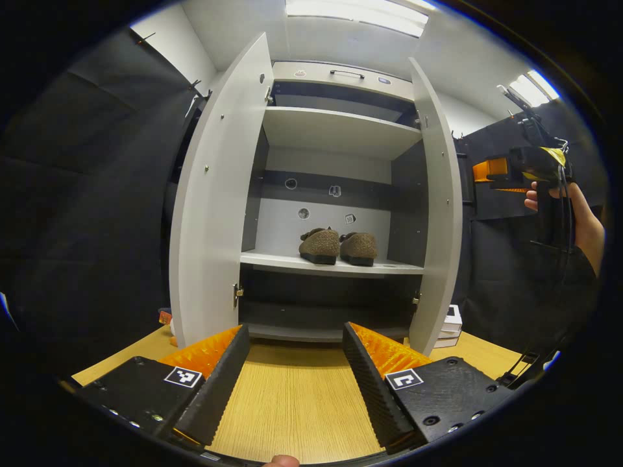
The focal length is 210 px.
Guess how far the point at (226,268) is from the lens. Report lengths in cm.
Roughly 36.9 centimetres.
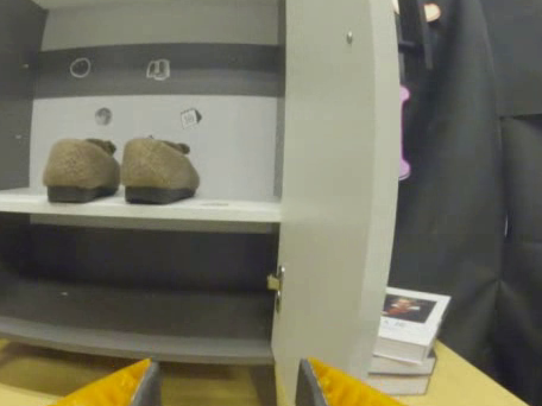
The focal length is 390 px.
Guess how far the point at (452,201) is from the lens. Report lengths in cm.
Roughly 104.6 centimetres.
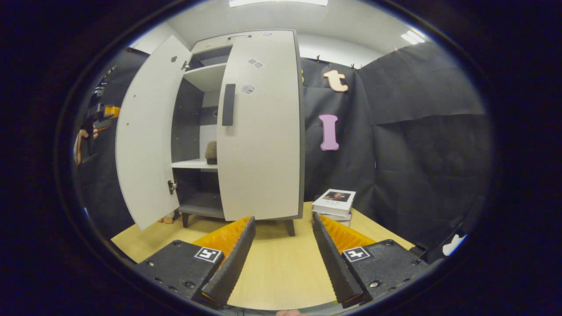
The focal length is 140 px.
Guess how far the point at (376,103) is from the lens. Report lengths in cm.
Roughly 86.3 centimetres.
